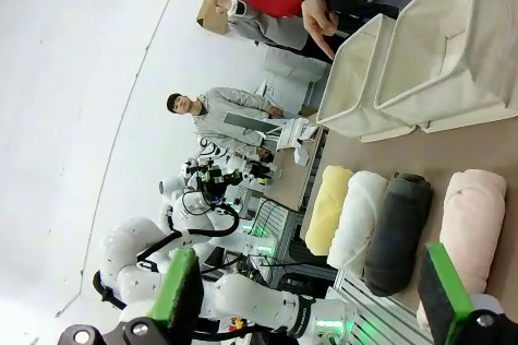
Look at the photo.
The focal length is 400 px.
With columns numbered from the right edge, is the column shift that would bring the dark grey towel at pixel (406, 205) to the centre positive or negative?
Positive
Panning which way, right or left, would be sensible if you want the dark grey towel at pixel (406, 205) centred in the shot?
Right
